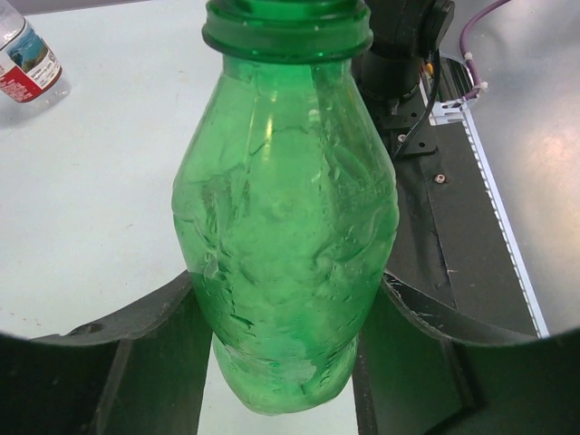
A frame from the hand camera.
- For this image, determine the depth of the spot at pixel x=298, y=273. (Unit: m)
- 0.083 meters
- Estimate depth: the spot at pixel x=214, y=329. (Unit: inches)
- 4.3 inches
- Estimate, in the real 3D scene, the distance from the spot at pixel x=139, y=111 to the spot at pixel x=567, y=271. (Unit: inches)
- 19.1 inches
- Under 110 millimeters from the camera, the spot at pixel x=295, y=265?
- yes
